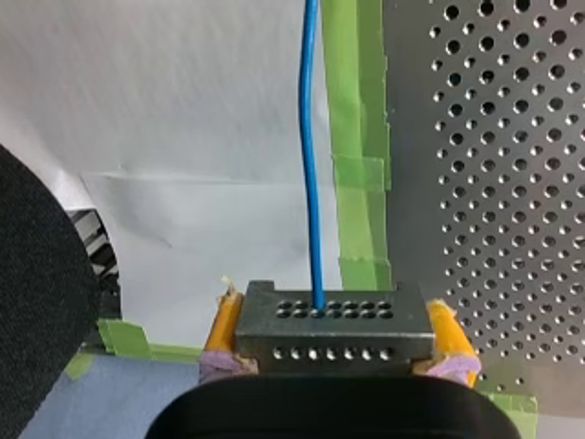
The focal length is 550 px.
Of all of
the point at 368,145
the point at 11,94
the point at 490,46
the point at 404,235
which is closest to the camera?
the point at 490,46

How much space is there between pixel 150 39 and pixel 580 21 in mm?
295

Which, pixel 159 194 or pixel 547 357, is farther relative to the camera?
pixel 159 194

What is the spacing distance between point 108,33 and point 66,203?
0.198m

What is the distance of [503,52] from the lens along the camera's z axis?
1.083 feet

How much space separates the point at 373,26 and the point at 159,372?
0.477m

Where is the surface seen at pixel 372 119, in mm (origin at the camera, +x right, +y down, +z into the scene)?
(55, -69, 382)

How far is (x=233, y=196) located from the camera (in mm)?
471

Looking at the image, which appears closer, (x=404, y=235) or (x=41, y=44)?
(x=404, y=235)

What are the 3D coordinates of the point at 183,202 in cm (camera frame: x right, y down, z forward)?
(-9.8, -1.5, 50.4)

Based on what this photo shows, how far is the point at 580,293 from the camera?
39.3 centimetres

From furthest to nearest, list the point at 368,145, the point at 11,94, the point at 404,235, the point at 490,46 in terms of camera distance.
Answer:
1. the point at 11,94
2. the point at 404,235
3. the point at 368,145
4. the point at 490,46

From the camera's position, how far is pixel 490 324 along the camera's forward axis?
438 millimetres

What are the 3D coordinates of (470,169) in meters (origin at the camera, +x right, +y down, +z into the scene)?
(0.123, -0.035, 0.374)

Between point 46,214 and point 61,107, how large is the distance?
4.40 inches

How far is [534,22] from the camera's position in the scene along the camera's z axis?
1.043 ft

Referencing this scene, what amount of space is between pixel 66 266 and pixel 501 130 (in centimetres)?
43.2

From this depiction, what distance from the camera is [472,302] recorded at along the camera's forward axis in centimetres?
43.0

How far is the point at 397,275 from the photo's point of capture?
0.443 m

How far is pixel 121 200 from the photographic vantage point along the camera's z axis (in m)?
0.545

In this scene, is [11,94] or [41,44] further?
[11,94]

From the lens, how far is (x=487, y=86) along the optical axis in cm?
34.4

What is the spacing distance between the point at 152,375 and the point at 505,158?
1.606ft
